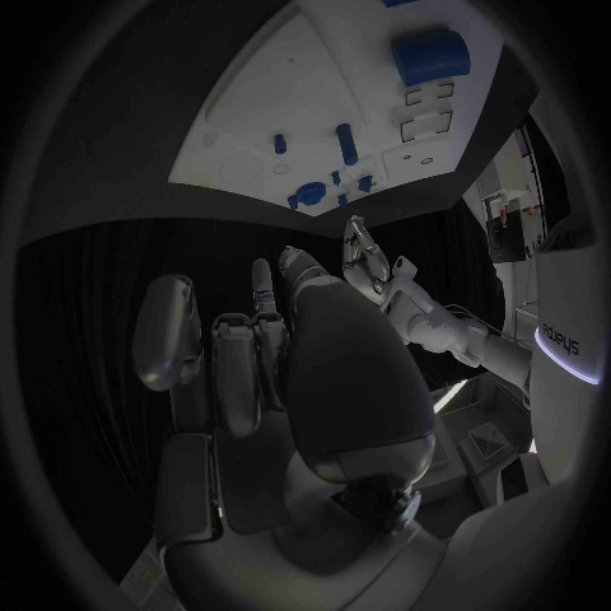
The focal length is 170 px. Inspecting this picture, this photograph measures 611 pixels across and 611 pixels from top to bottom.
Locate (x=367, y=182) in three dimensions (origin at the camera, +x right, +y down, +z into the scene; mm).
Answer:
(125, -186, 278)

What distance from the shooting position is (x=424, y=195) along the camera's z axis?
0.388 metres

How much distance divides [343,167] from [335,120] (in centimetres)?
12.1

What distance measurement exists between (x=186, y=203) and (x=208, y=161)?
10.8 centimetres

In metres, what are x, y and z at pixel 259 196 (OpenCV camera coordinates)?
(-0.080, -0.165, 0.294)

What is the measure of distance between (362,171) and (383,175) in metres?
0.057

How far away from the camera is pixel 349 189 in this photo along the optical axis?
33.1 cm

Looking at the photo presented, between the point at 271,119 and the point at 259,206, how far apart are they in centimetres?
23.3

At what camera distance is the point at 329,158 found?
221mm

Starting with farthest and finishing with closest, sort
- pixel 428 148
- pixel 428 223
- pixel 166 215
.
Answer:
pixel 428 223 → pixel 166 215 → pixel 428 148

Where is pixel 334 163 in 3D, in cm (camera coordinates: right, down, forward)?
(5.3, -18.3, 23.6)

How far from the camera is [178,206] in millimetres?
238

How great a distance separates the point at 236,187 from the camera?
24.5 centimetres

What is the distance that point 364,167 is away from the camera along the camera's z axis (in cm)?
24.2

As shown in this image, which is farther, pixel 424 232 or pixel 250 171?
pixel 424 232

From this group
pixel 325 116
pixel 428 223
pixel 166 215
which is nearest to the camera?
pixel 325 116

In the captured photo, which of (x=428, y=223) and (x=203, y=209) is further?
(x=428, y=223)

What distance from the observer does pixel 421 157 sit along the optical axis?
8.00 inches

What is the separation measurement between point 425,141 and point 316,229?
50.5 cm

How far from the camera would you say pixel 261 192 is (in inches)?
11.17

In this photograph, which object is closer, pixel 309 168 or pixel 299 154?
pixel 299 154

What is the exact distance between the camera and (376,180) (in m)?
0.289
